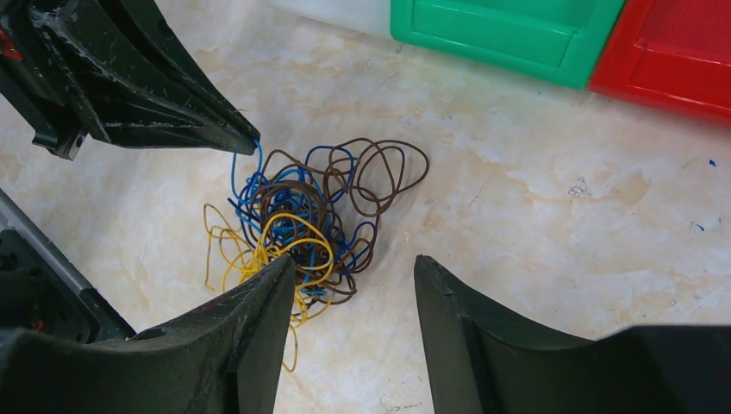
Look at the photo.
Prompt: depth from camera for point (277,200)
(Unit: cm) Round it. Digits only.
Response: 25

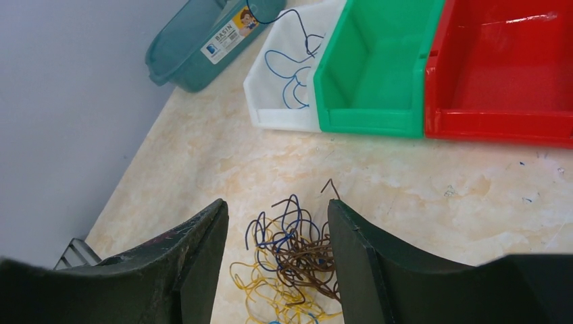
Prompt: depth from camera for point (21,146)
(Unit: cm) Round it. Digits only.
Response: 57

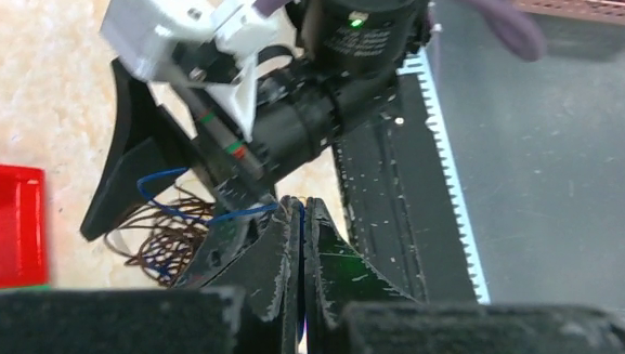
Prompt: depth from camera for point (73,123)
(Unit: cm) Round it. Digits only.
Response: 53

